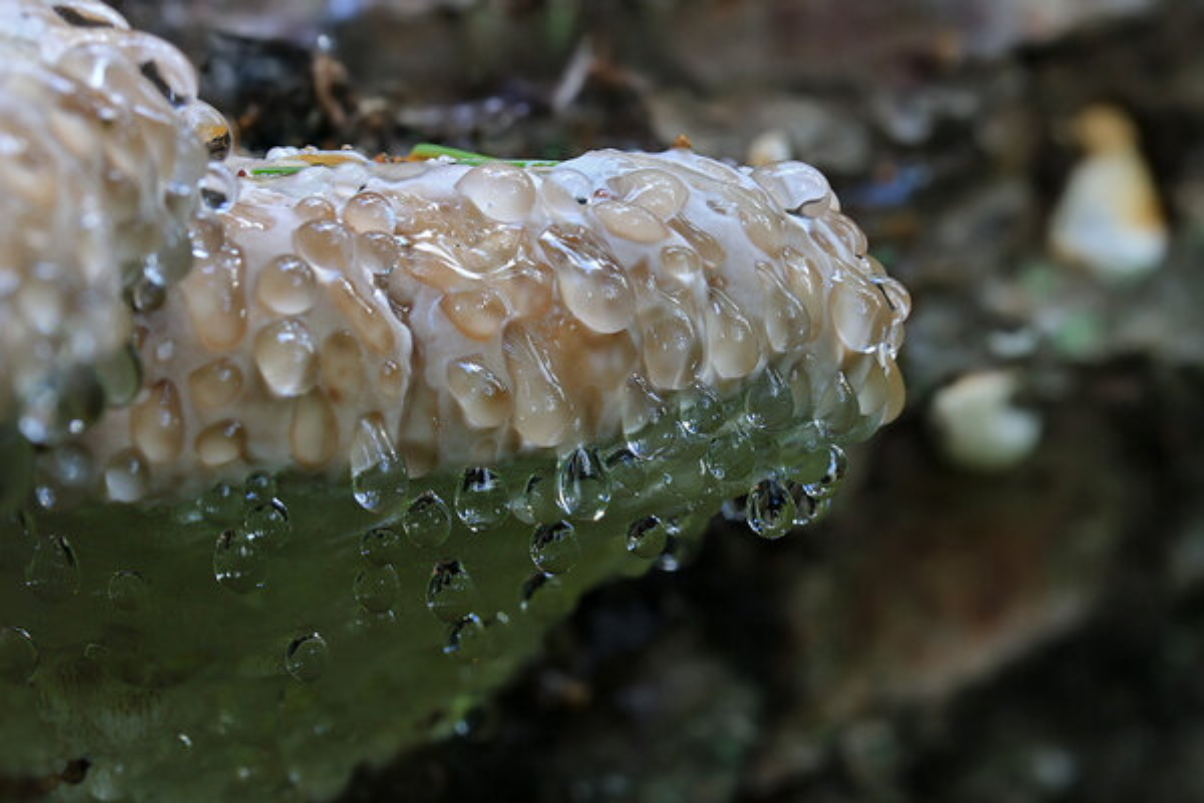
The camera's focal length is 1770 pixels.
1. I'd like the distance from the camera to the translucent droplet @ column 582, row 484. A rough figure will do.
121 millimeters
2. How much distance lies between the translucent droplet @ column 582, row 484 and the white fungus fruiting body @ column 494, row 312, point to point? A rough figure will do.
14 millimeters
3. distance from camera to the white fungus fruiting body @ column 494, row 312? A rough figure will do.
114 millimeters
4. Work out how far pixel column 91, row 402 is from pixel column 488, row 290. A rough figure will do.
28 millimeters
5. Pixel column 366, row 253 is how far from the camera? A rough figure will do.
113 millimeters
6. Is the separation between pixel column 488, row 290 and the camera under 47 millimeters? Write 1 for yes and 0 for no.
0
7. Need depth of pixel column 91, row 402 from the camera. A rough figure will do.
97 millimeters
